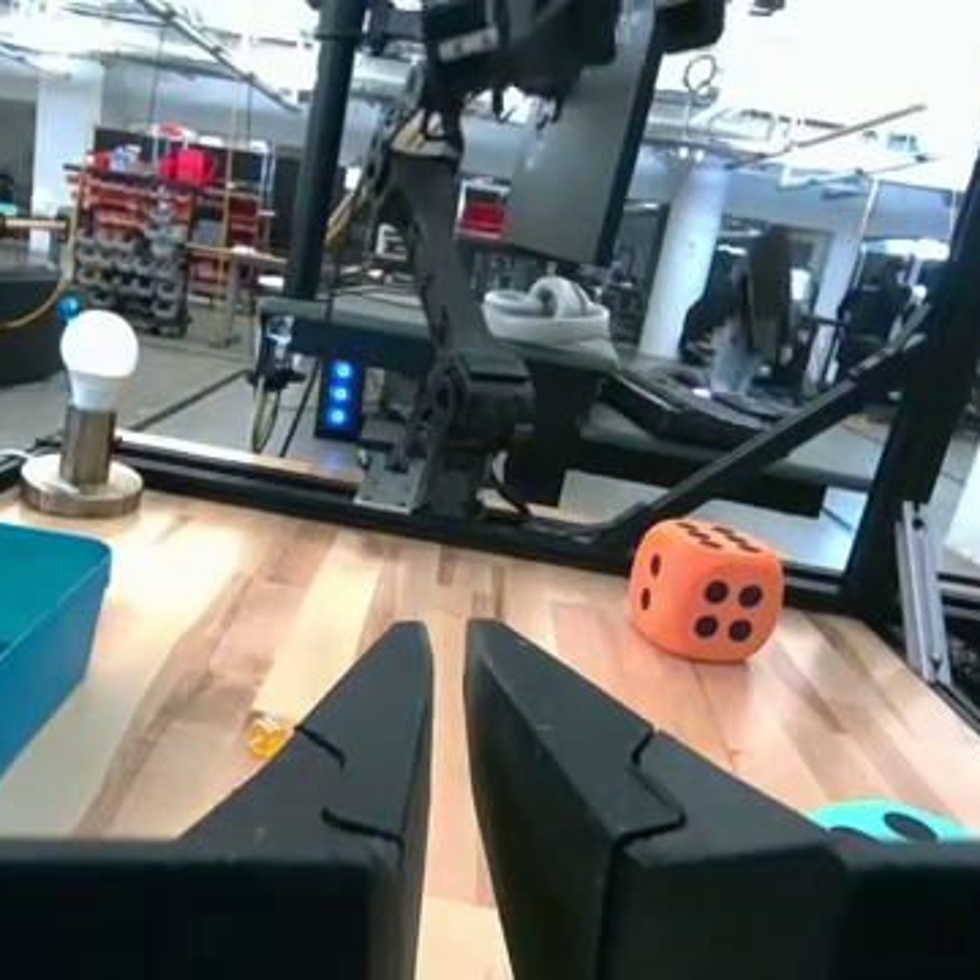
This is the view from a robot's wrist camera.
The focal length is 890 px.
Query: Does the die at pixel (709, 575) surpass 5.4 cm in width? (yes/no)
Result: yes
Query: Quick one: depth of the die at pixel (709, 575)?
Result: The camera is 59.4 cm from the die at pixel (709, 575).
